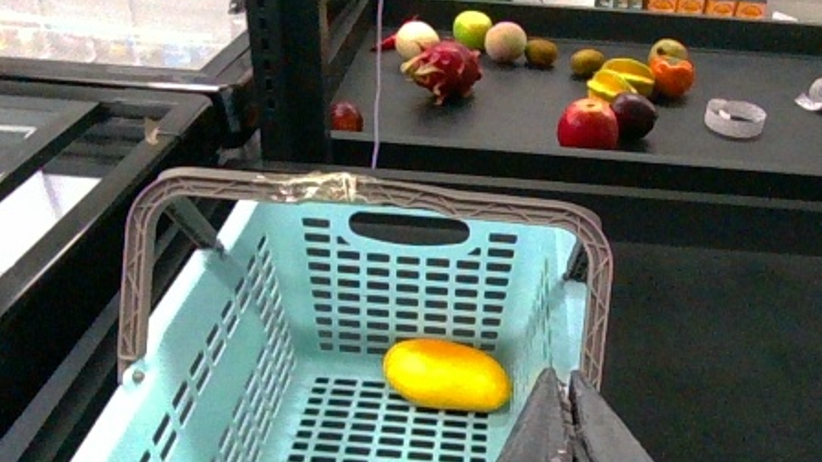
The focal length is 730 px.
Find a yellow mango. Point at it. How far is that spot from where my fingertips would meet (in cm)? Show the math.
Where the fingertips would meet: pixel (558, 386), depth: about 10.2 cm
Yellow mango: pixel (433, 373), depth: about 67.1 cm
Forward = object depth - fingertip depth = 67.1 - 10.2 = 56.9 cm
Right of the fingertips: about -5.6 cm
Down from the fingertips: about 9.1 cm
Distance = sqrt(forward^2 + right^2 + down^2) = sqrt(56.9^2 + (-5.6)^2 + 9.1^2) = 57.9 cm
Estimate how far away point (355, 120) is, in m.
1.142
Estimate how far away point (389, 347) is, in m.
0.727
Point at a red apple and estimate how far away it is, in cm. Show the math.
Position in the image: (588, 125)
Edges: (558, 122), (617, 122)
Apparent size = 617 - 558 = 59 px
True size: about 9.2 cm
Distance = focal length * true size / apparent size = 730 * 9.2 / 59 = 113.8 cm
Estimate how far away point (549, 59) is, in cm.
150.6
